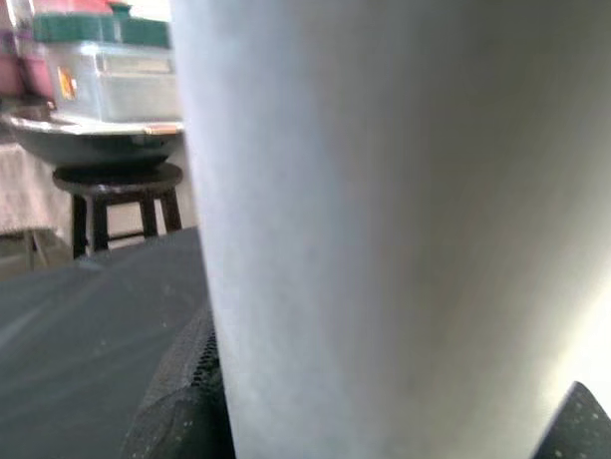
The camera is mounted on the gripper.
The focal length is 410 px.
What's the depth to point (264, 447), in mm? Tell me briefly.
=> Looking through the camera, point (264, 447) is about 64 millimeters away.
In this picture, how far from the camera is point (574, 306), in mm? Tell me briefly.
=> In camera coordinates, point (574, 306) has a depth of 56 millimeters.
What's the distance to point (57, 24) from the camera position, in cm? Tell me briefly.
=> Seen from the camera, point (57, 24) lies at a depth of 82.3 centimeters.
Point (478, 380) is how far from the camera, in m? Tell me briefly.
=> Point (478, 380) sits 0.057 meters from the camera.
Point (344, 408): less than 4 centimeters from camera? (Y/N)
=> N
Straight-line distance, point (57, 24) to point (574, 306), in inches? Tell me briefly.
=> distance from point (57, 24) to point (574, 306) is roughly 41.0 inches
